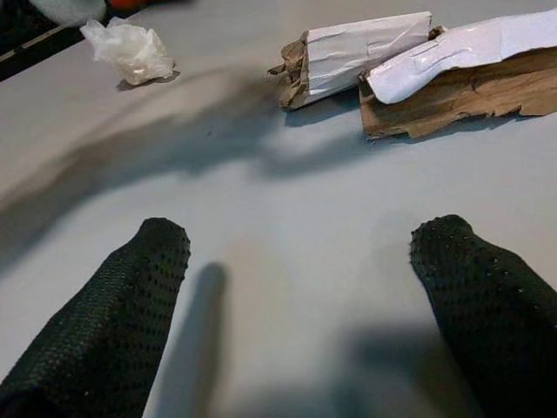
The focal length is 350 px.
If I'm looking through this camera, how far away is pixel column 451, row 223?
8.9 centimetres.
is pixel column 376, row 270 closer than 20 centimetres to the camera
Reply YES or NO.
YES.
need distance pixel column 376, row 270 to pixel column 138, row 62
24.5 centimetres.
